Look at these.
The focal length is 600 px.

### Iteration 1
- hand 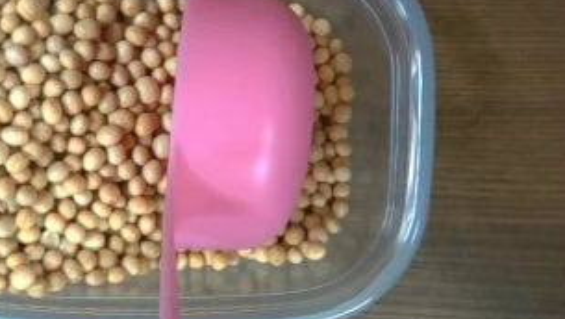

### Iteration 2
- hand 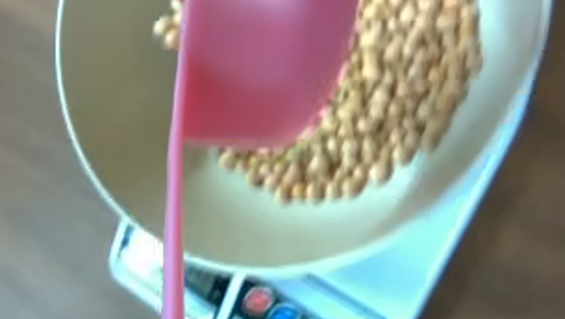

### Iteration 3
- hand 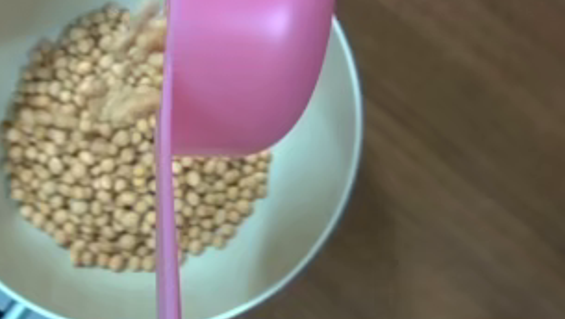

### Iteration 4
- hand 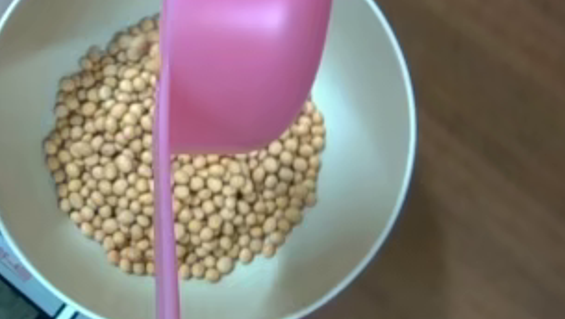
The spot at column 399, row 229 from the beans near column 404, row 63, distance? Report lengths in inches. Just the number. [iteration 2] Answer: 3.0
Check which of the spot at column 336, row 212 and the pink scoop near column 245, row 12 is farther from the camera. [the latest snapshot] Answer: spot at column 336, row 212
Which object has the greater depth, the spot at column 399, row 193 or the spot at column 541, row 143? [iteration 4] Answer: spot at column 541, row 143
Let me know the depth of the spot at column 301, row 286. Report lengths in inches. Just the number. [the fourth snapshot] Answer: 9.4
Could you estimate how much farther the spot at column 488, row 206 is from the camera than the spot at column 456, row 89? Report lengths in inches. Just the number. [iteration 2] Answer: 1.5
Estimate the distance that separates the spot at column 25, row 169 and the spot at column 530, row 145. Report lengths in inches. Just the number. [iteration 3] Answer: 10.9
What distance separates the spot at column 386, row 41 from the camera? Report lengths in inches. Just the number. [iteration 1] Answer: 7.4
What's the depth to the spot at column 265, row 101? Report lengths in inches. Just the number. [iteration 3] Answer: 4.7
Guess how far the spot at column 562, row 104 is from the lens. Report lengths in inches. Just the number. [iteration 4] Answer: 14.3
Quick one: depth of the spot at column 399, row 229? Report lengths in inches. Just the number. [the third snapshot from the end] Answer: 6.7
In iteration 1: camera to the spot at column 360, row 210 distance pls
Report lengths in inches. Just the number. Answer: 8.0
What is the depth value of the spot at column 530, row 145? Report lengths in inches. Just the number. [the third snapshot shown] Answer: 14.4
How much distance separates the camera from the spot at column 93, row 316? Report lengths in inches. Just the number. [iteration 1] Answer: 6.6
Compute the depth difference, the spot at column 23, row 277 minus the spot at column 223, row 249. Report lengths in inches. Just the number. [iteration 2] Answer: 6.3
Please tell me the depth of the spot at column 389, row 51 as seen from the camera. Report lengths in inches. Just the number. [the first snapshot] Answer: 7.4
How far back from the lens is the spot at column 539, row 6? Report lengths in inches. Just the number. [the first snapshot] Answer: 10.4
